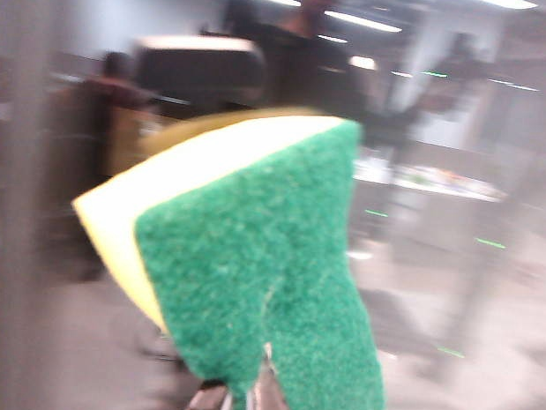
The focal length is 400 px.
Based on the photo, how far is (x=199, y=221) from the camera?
3.00 inches

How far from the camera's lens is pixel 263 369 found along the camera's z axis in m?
0.086

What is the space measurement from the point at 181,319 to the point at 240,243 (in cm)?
1.8

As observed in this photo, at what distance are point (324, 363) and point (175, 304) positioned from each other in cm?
4.4

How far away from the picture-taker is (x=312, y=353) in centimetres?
9.8

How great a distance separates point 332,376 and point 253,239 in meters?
0.046

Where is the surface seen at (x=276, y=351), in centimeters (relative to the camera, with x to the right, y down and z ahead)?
(0.1, 3.5, 9.5)

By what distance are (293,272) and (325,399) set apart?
0.037 meters

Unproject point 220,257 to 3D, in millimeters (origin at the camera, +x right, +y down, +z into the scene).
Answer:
(-10, 10, 79)

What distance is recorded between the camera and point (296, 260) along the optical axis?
0.299 feet

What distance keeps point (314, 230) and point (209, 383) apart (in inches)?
1.52

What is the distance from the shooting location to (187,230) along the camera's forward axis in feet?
0.246

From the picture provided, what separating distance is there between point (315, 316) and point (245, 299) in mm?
22

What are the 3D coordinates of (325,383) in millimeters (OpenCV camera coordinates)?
(13, 45, 101)

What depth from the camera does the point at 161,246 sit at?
74mm

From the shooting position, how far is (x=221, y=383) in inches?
3.24

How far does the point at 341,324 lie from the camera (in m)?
0.100

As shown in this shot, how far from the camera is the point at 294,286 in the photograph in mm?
93
